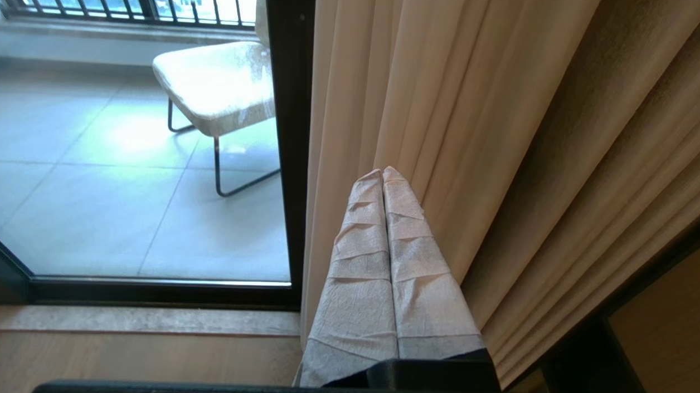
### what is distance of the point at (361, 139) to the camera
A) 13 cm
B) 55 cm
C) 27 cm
B)

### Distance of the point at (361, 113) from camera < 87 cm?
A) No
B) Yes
B)

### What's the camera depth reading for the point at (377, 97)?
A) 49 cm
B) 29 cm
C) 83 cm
A)

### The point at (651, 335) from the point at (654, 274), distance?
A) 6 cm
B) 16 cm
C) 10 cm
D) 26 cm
C)

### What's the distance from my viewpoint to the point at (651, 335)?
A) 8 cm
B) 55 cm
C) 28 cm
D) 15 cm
B)

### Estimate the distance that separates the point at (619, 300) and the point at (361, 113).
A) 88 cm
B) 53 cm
B)

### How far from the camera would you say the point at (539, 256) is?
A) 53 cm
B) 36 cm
A)

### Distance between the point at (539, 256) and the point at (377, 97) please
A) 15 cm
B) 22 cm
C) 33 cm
C)

